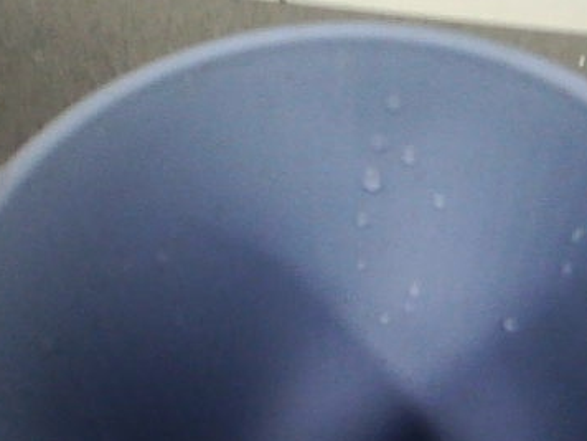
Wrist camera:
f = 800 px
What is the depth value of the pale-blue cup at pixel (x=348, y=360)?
14.9 cm.

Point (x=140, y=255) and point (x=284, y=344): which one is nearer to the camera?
Point (x=140, y=255).

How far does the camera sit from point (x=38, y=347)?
10.0 cm.

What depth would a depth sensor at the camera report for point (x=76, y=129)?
10.8 cm.

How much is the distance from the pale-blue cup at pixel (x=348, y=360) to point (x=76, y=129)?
6.7 cm.

